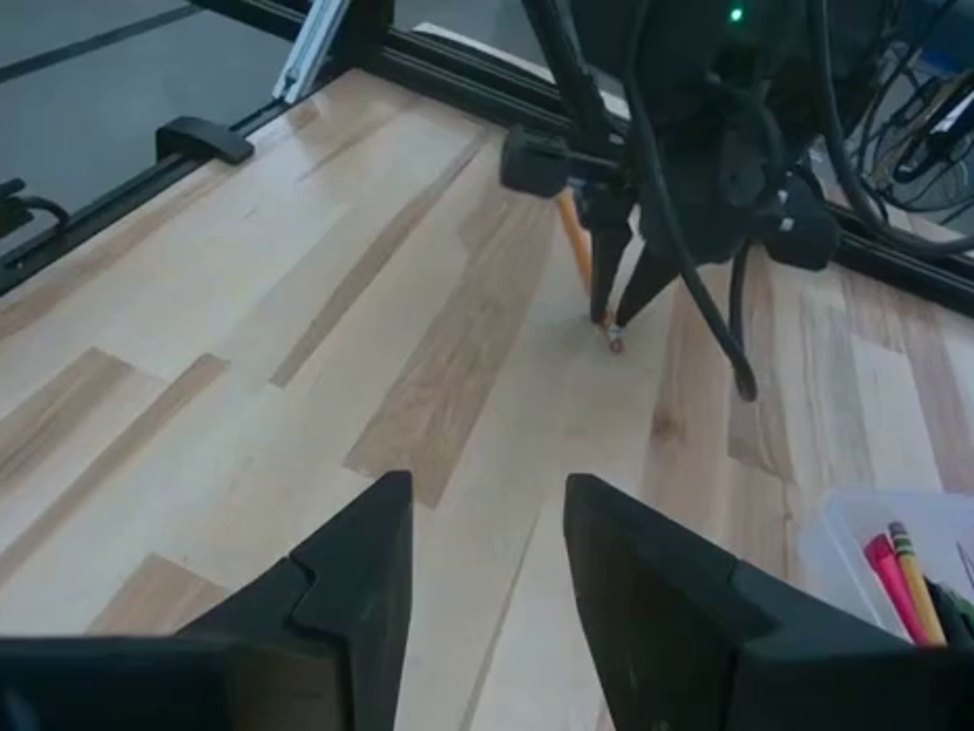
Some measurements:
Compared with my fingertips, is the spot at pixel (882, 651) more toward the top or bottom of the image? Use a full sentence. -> The spot at pixel (882, 651) is nearer the bottom of the image than the fingertips.
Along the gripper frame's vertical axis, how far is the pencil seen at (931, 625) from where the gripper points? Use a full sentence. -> The up/down offset of the pencil seen at (931, 625) from the tool axis, in the end effector's frame, is 5.9 inches down.
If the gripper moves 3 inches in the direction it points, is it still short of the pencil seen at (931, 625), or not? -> yes
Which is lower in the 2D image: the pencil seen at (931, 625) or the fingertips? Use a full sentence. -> In the 2D image, the pencil seen at (931, 625) appears lower than the fingertips.
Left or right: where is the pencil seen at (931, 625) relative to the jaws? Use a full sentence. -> With respect to the fingers, the pencil seen at (931, 625) is located on the right.
